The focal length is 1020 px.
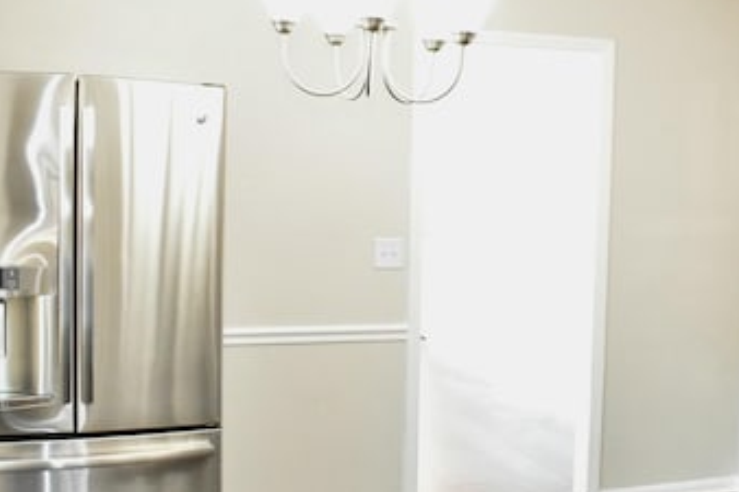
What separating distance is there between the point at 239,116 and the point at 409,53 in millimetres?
746

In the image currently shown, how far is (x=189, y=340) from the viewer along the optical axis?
3.28m

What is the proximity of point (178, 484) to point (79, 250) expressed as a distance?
2.64 ft

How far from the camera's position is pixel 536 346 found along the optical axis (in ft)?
25.0

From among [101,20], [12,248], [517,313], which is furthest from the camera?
[517,313]

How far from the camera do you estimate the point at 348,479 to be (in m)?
4.24

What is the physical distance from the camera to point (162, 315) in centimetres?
325

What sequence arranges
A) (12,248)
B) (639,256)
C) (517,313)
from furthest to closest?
(517,313) → (639,256) → (12,248)

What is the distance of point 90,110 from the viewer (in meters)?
3.13

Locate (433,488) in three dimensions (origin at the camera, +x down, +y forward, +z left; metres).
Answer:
(1.15, 4.86, -0.31)

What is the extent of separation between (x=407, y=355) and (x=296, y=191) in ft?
2.71

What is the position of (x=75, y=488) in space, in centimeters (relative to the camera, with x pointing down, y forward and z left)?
(74, 321, 89)

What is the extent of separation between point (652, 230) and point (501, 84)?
12.3 ft

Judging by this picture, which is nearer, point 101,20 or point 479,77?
point 101,20

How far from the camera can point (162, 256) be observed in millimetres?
3235

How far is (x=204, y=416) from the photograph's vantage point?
10.9 ft

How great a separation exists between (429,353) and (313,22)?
179 inches

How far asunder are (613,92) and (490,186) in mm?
3955

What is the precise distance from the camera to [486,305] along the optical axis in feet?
27.4

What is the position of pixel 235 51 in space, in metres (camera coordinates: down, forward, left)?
(-0.75, 3.98, 0.51)

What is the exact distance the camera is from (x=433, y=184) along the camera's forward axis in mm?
8752

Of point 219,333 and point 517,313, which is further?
point 517,313

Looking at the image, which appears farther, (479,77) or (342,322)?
(479,77)
